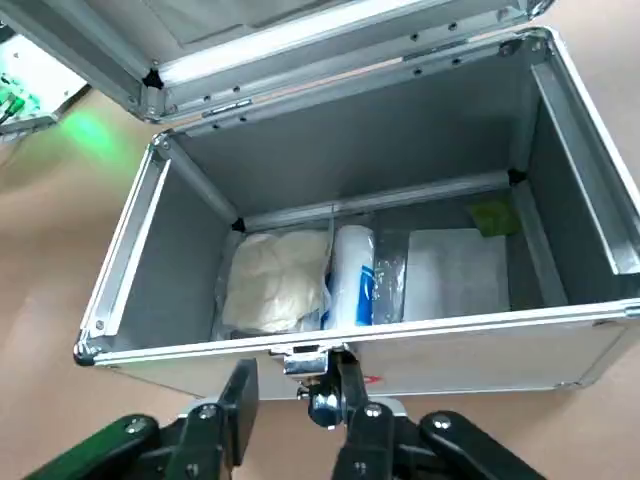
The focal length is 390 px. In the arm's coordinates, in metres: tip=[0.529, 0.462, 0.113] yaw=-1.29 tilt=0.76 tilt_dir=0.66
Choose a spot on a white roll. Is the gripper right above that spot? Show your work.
White roll: pixel (352, 277)
Going straight down, the gripper lands at: (300, 377)
Gap right in the picture: about 0.003 m
Gap up in the picture: about 0.083 m
Picture right, in the arm's axes = (cos(yaw), sin(yaw)) = (cos(-1.29), sin(-1.29)) = (0.277, -0.961)
Picture up, in the arm's axes = (-sin(yaw), cos(yaw)) = (0.961, 0.277)
Move = gap right * picture right + gap up * picture up = 0.003 * (0.277, -0.961) + 0.083 * (0.961, 0.277) = (0.081, 0.020) m
New position = tip + move = (0.529, 0.462) + (0.081, 0.020) = (0.610, 0.482) m
Distance to move = sqrt(0.081^2 + 0.020^2) = 0.083 m
Lined up (within 0.02 m)? 0.083 >= 0.02, so no
